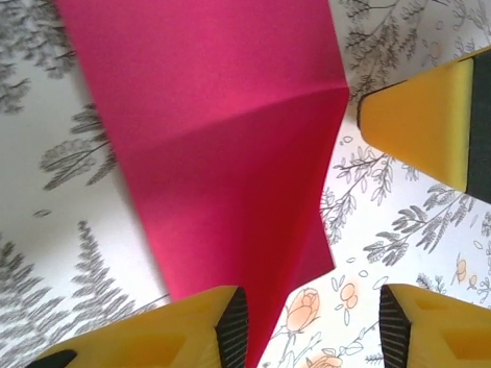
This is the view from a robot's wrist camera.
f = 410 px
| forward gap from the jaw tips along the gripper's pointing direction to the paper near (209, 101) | 5.8 cm |
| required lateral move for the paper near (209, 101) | left |
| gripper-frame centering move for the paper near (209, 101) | left by 3.4 cm, up by 2.9 cm |
